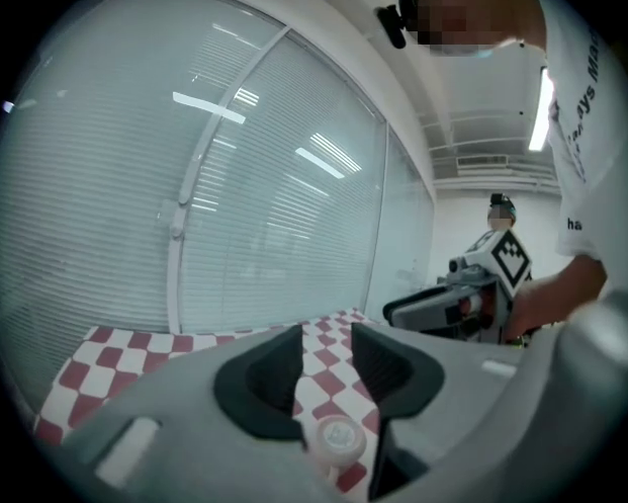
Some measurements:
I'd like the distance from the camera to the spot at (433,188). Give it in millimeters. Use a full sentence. Measured from the camera, the spot at (433,188) is 2266 millimetres away.
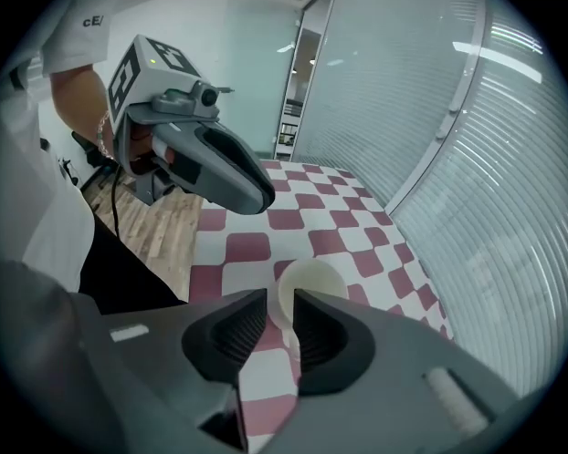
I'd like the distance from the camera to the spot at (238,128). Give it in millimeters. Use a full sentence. Measured from the camera, the spot at (238,128) is 1723 millimetres away.
